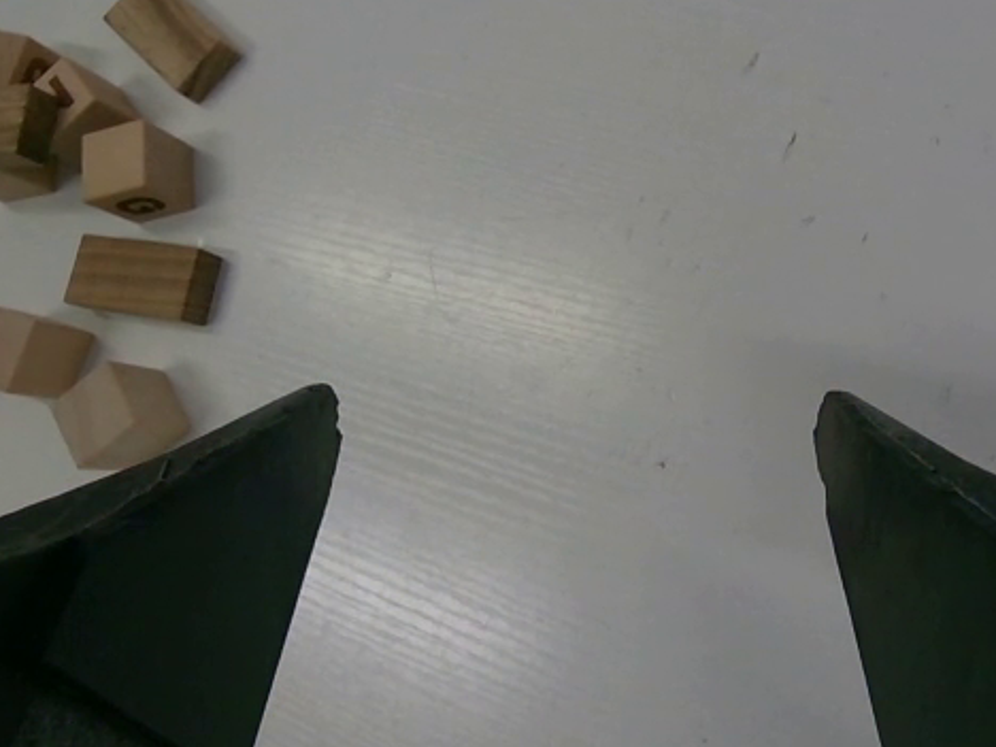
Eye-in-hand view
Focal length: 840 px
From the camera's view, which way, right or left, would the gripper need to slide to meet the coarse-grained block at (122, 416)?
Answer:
Left.
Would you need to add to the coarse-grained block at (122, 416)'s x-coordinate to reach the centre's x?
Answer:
Yes.
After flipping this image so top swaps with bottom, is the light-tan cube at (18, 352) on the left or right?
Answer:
Left.
